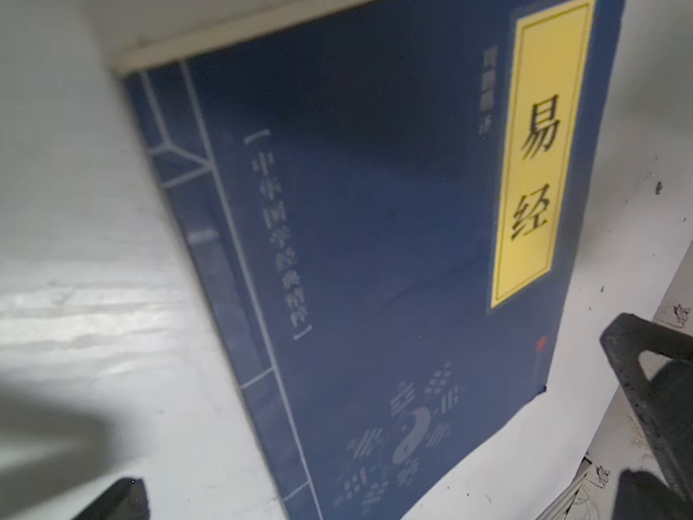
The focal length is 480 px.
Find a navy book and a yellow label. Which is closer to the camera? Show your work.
Navy book: pixel (373, 134), depth ≈ 9.8 cm
Yellow label: pixel (549, 32), depth ≈ 12.2 cm
Compare the depths: 9.8 < 12.2
Closer to the camera: navy book
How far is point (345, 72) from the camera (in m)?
0.088
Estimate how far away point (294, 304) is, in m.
0.104
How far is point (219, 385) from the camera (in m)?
0.111
